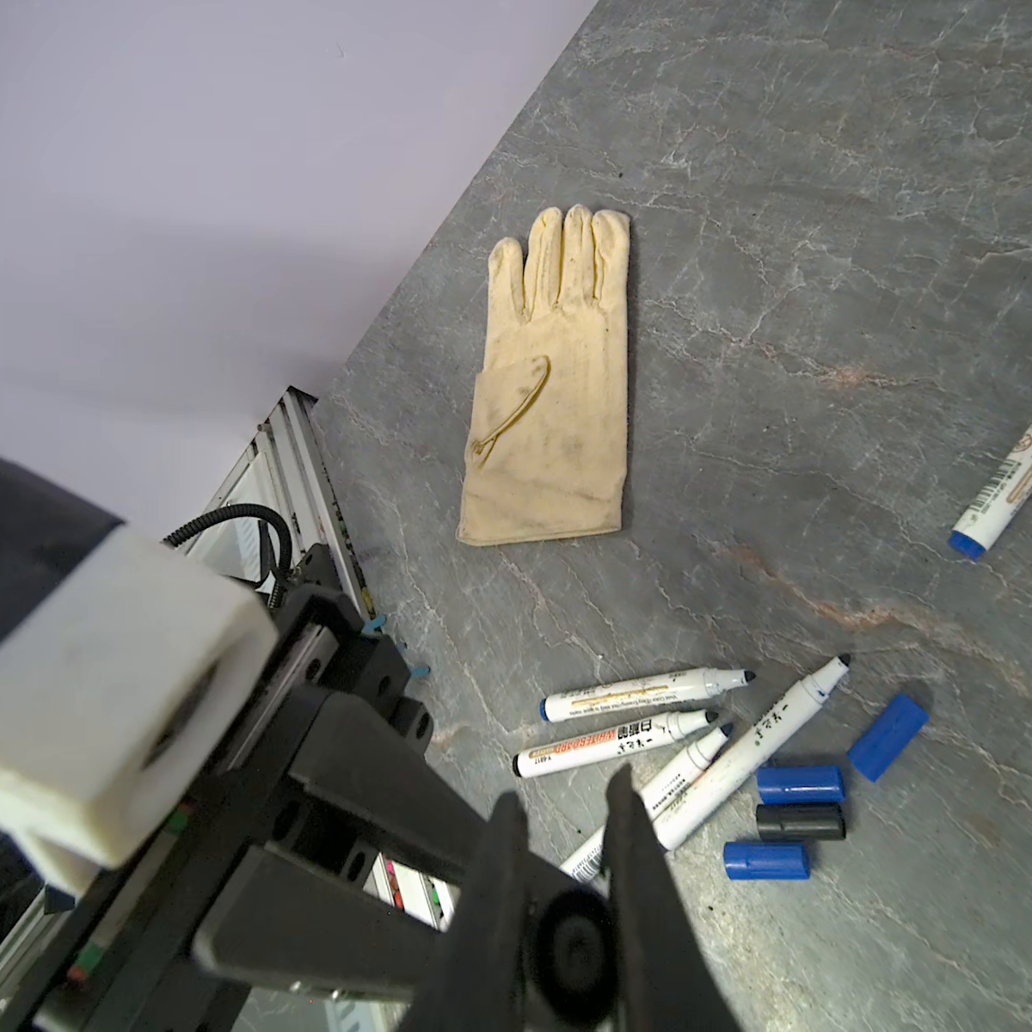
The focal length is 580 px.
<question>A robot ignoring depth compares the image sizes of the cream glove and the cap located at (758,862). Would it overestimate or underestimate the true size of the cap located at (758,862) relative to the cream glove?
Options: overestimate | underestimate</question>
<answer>overestimate</answer>
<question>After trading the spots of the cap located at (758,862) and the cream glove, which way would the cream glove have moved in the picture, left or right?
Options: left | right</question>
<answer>right</answer>
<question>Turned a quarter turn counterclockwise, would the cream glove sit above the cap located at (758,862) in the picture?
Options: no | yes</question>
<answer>no</answer>
